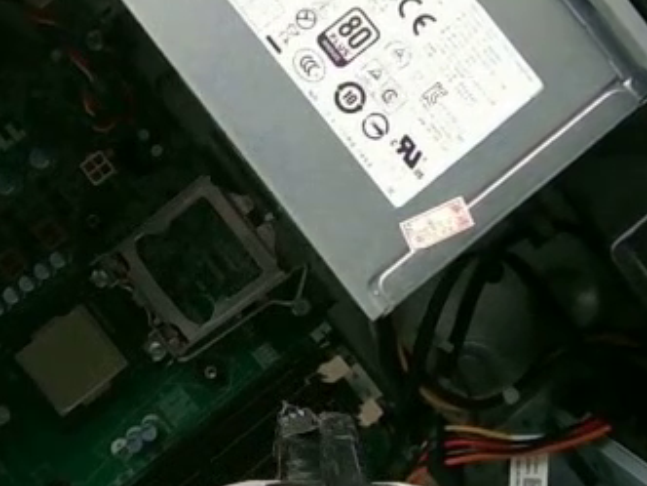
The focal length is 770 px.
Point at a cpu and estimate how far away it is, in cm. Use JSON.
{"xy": [73, 360], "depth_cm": 29.4}
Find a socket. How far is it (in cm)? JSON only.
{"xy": [199, 256], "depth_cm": 29.9}
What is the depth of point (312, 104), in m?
0.167
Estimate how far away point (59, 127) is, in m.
0.303
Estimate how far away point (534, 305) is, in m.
0.322
